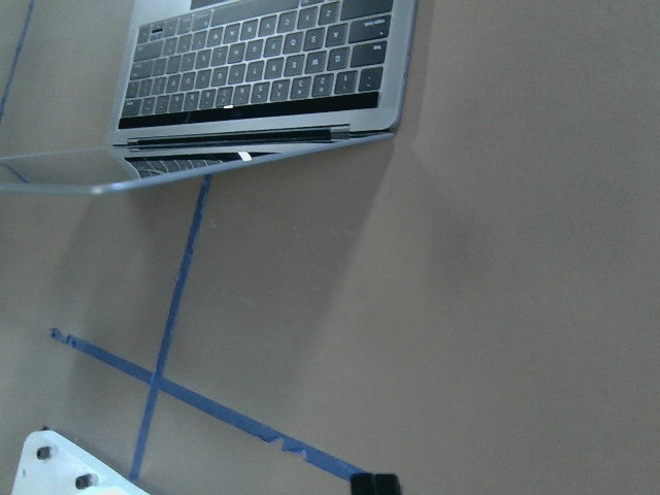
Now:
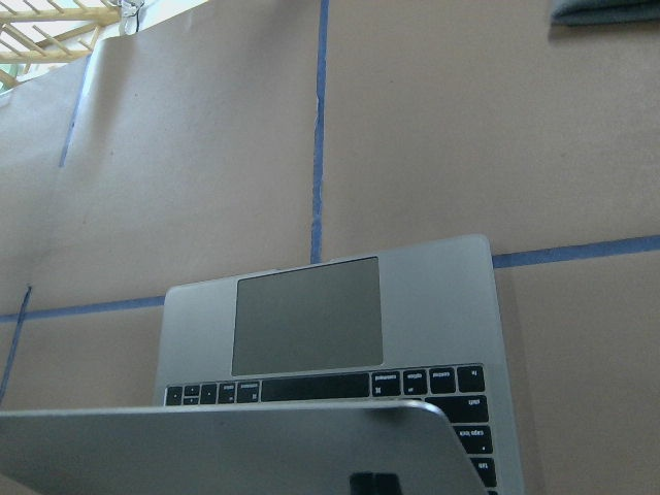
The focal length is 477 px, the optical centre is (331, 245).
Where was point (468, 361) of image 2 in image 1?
out of view
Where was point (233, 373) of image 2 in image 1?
[191, 8]
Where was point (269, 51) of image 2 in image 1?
out of view
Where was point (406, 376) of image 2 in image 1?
out of view
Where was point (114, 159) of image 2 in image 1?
out of view
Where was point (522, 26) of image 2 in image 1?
out of view
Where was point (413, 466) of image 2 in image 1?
out of view
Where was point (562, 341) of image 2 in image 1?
out of view
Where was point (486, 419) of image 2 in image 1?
[387, 13]
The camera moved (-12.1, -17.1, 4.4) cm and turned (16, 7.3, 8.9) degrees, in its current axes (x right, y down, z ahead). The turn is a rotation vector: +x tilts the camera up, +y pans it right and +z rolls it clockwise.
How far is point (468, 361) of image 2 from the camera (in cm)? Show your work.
Same point in image 1: out of view, so can't triangulate
Estimated depth ≈ 32.0 cm
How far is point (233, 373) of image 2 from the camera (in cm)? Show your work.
Same point in image 1: (191, 8)
Lens distortion: small
Without the rotation = (191, 8) rotated by (-16, -7.3, -8.9) degrees = (113, 177)
Shift in y = 177 - 373 = -196 px
Pixels from centre = 177 - 245 = -68 px
Depth = (focal length × move down - pixels from centre × move ahead) / shift = (477 × (-17.1) - (-68) × 4.4) / (-196) = (-8156.7 - (-299.2)) / (-196) = -7857.5 / (-196) = 40.1 cm
